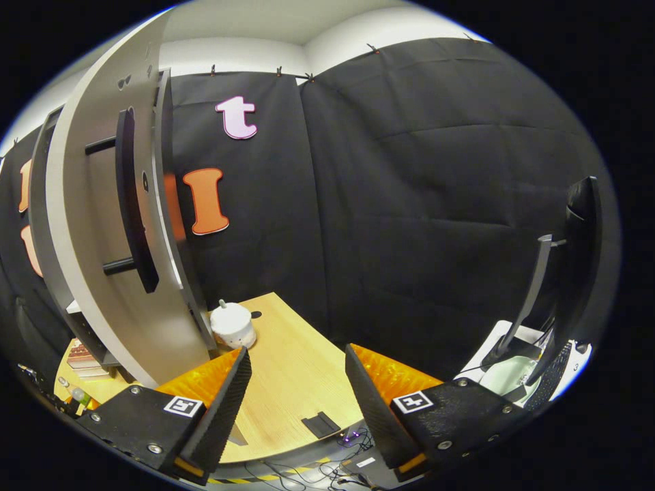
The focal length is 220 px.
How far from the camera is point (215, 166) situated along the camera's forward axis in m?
0.241

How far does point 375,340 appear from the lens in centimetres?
32.5

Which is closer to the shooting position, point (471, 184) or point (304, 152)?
point (471, 184)

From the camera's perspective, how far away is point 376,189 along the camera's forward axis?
0.881 ft

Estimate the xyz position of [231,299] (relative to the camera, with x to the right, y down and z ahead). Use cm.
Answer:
(-13.5, 8.9, 28.0)

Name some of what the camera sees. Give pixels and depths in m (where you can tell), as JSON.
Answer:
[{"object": "long dark handle", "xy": [132, 205]}, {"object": "black cloth wall", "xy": [415, 205], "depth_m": 0.235}, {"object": "open door", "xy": [88, 239]}]

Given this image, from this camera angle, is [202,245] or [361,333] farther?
[361,333]

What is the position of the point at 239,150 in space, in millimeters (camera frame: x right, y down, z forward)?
(-116, -151, 255)

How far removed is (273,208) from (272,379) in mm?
245

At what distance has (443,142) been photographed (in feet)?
0.609

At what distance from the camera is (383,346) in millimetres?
313

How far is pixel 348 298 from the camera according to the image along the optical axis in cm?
34.6

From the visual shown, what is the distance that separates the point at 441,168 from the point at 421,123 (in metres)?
0.064

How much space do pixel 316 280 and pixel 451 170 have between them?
0.276 m

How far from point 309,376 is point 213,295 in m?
0.192

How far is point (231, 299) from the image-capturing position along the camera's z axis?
0.279 meters

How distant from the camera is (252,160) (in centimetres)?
26.9

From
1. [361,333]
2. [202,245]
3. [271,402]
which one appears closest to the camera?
[271,402]
